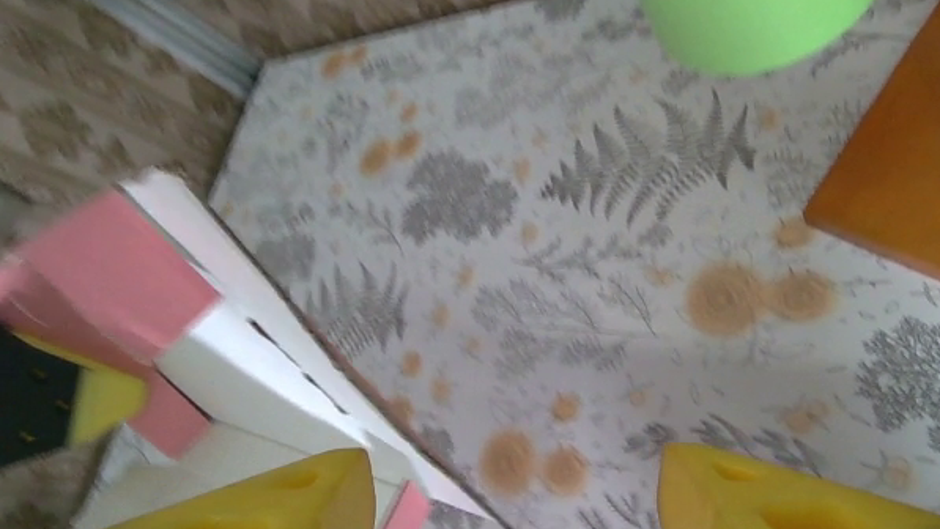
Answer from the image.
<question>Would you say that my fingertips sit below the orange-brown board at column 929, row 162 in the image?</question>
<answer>Yes.</answer>
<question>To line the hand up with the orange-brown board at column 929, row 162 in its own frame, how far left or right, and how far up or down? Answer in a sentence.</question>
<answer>You'd move 219 millimeters to the right and 25 millimeters down.</answer>
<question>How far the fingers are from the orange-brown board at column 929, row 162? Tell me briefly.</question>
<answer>Close to 319 millimeters.</answer>
